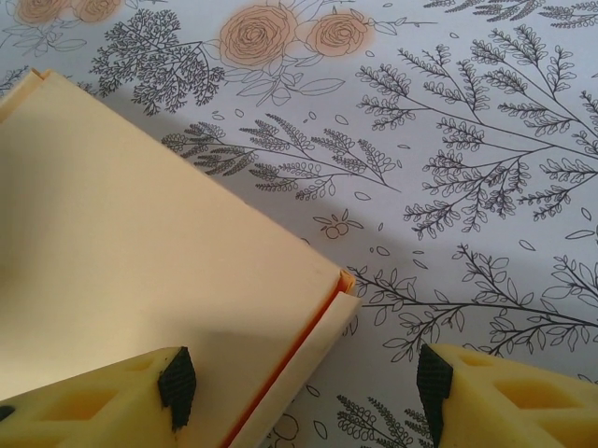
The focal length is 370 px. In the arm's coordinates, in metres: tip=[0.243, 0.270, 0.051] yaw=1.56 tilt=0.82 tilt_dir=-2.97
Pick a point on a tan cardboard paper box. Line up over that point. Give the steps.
Tan cardboard paper box: pixel (132, 256)
Going straight down, the gripper lands at: (307, 362)
Offset right in the picture: about -0.053 m
Offset up in the picture: about 0.030 m
Picture right, in the arm's axes = (cos(yaw), sin(yaw)) = (cos(1.56), sin(1.56)) = (0.011, 1.000)
Picture up, in the arm's axes = (-sin(yaw), cos(yaw)) = (-1.000, 0.011)
Move = offset right * picture right + offset up * picture up = -0.053 * (0.011, 1.000) + 0.030 * (-1.000, 0.011) = (-0.031, -0.053) m
Goal = tip + move = (0.243, 0.270) + (-0.031, -0.053) = (0.212, 0.217) m
Distance to move = sqrt((-0.031)^2 + (-0.053)^2) = 0.061 m
Lined up to begin with (within 0.02 m)? 0.061 >= 0.02, so no
